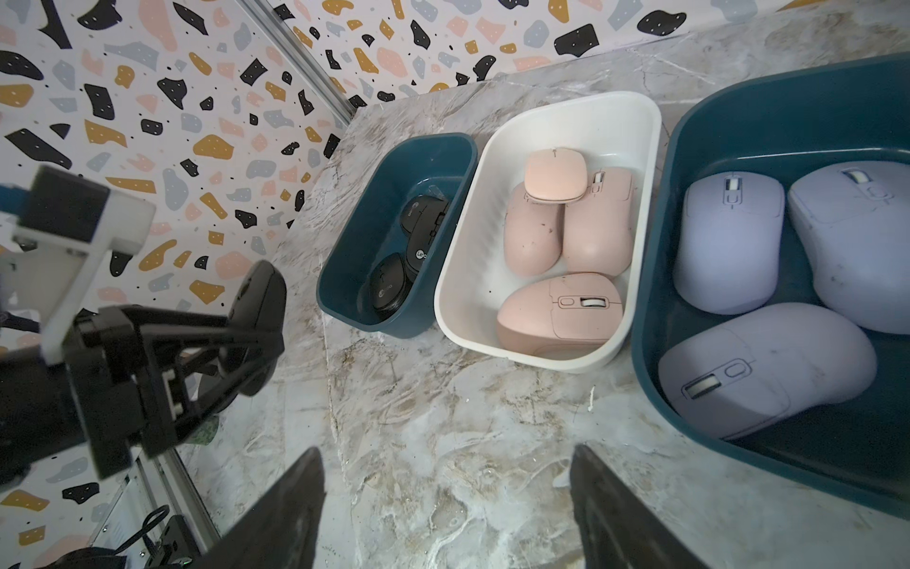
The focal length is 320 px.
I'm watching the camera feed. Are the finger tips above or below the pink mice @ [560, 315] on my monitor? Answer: below
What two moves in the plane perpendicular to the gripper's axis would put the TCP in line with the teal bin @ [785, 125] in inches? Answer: 9.8 inches to the right, 3.2 inches up
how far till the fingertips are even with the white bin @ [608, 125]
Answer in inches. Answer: 11.0 inches
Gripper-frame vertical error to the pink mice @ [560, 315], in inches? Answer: 1.9 inches down
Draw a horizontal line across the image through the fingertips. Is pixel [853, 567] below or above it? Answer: below
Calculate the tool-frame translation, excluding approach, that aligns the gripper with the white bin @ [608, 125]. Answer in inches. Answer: 6.0 inches to the right, 3.1 inches up
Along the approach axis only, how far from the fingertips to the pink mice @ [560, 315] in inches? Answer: 6.2 inches
